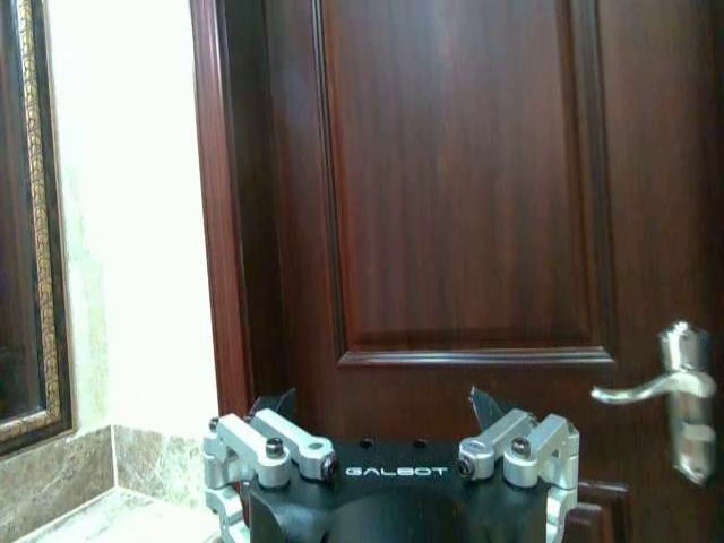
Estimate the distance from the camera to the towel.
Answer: Towel not found.
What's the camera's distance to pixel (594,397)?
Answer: About 50.3 centimeters.
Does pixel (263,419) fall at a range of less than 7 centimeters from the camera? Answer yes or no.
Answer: No.
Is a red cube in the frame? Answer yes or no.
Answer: No.
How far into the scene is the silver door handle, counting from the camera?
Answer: About 45.8 centimeters.
